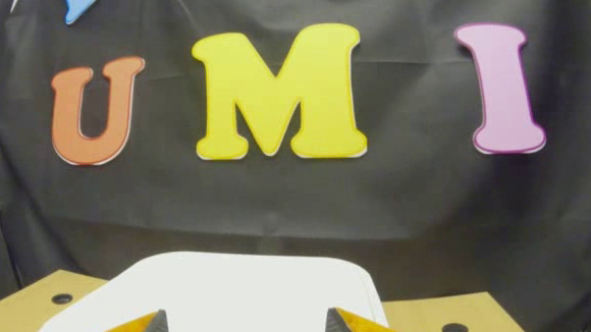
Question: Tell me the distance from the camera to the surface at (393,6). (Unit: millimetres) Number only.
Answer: 572

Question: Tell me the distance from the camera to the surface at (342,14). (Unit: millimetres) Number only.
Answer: 588

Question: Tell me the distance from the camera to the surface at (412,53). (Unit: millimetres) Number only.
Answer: 570

